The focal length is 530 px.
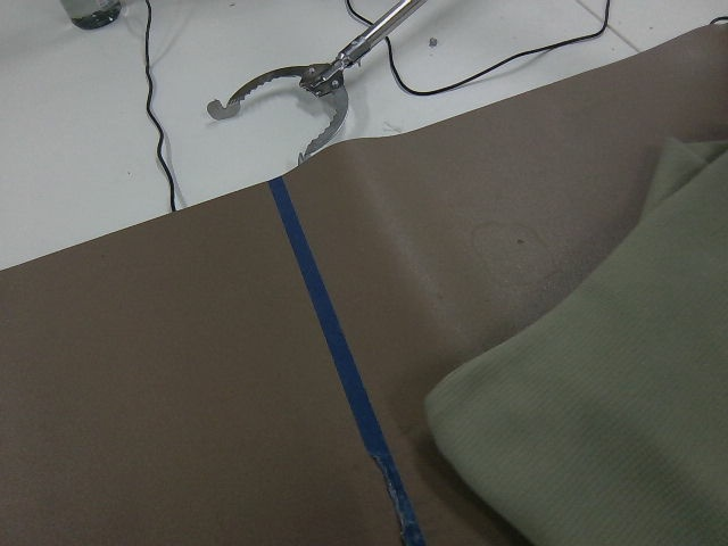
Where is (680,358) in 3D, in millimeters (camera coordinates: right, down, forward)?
(156, 41, 261)

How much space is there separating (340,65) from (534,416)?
1.401 feet

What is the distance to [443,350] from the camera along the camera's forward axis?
0.913 ft

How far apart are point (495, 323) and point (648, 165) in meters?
0.153

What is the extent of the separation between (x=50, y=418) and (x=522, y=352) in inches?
9.93

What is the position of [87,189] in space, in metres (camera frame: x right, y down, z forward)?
(-0.277, -0.087, 0.528)

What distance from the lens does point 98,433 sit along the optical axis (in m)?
0.274

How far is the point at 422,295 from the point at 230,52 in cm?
47.9

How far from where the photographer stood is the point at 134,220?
49.7 cm

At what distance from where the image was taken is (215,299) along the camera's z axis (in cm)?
31.2

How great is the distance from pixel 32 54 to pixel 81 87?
0.125m

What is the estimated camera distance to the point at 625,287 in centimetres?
28.7

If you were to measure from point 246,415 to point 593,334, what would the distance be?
183 mm

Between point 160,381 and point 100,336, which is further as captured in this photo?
point 100,336

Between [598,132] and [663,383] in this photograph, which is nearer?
[663,383]

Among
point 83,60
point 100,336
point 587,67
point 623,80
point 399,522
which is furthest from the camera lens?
point 83,60

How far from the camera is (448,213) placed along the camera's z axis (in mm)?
330

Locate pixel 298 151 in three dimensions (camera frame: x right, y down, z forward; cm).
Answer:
(-6.6, -12.3, 52.6)

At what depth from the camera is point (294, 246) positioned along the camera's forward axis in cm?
32.7

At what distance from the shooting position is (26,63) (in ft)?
2.203

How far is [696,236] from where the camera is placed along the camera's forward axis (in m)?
0.300

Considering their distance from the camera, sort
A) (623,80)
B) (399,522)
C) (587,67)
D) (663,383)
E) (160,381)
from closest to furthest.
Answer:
(399,522) < (663,383) < (160,381) < (623,80) < (587,67)
